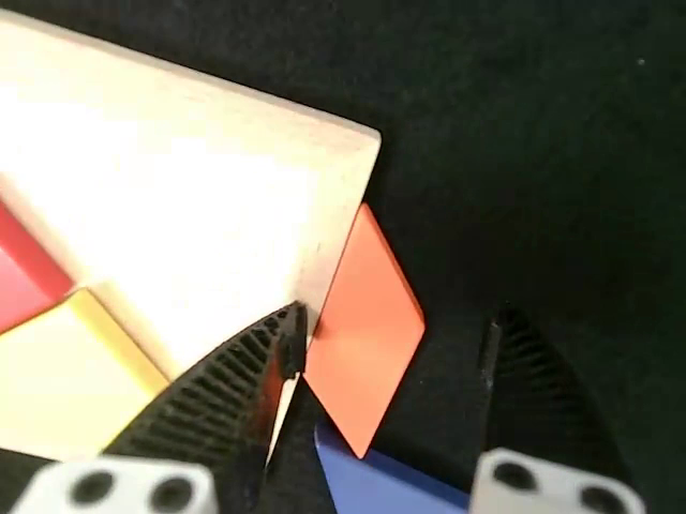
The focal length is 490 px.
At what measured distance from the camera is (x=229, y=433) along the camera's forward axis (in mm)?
86

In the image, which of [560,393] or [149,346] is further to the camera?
[149,346]

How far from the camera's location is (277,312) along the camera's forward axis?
4.58 inches

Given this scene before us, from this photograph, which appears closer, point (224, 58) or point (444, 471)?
point (224, 58)

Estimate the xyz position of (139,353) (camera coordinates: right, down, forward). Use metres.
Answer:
(-0.054, 0.029, 0.133)

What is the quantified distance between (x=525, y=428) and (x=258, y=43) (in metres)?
0.086

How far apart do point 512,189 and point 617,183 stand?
0.071 ft

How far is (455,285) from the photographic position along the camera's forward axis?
11.8 cm

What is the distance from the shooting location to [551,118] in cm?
9.9

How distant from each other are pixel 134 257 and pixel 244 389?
0.048 meters

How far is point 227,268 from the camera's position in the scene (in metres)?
0.121

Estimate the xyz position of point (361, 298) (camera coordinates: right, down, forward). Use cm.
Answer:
(0.6, 1.2, 12.1)

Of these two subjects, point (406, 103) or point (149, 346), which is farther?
point (149, 346)

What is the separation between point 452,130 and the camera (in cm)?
10.1

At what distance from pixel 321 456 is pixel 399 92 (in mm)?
104

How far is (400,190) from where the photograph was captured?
0.354ft

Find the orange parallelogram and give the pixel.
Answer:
(364, 322)

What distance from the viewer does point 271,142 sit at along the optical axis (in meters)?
0.104
